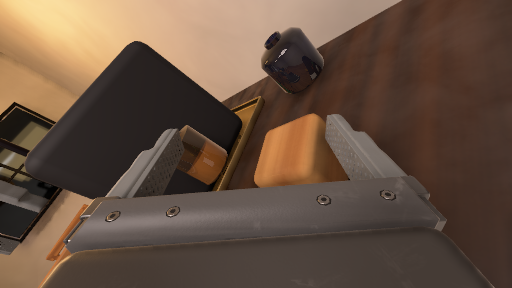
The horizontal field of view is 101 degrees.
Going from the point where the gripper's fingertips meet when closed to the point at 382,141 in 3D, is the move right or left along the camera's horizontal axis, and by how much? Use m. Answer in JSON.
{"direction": "right", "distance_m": 0.109}

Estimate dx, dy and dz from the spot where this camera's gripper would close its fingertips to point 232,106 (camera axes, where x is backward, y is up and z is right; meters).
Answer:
(-0.360, 0.084, -0.055)

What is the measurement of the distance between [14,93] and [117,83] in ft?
10.475

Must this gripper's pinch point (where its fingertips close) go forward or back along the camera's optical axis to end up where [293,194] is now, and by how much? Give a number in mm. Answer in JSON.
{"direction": "back", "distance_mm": 90}

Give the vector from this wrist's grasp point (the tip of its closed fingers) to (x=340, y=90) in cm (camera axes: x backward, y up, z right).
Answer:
(-9.1, 5.6, 10.4)

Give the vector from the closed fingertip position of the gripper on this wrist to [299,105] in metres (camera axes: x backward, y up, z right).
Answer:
(-0.140, 0.047, 0.064)

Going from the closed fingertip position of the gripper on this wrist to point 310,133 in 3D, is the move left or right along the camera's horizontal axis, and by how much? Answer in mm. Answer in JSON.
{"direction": "right", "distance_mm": 44}

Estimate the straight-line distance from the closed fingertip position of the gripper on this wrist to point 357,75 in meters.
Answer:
0.163

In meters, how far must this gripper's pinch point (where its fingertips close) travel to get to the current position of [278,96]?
0.221

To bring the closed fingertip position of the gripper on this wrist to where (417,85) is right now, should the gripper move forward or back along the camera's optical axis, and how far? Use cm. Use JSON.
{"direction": "forward", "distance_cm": 2.0}

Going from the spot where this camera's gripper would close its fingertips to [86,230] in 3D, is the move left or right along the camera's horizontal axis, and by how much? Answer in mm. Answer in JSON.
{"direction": "left", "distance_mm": 52}

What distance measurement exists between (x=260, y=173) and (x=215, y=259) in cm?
12.2

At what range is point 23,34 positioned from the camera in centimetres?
173.7

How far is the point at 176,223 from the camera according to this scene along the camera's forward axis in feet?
0.221

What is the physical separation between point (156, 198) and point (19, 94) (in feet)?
11.267

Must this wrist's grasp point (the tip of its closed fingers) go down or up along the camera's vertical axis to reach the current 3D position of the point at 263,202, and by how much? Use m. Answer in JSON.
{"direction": "down", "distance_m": 0.028}

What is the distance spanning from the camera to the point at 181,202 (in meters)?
0.075

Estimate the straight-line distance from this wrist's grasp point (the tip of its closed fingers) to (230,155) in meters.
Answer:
0.211

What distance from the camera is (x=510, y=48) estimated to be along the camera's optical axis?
14.6 centimetres

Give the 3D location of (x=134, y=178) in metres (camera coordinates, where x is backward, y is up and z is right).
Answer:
(-0.110, -0.018, -0.063)
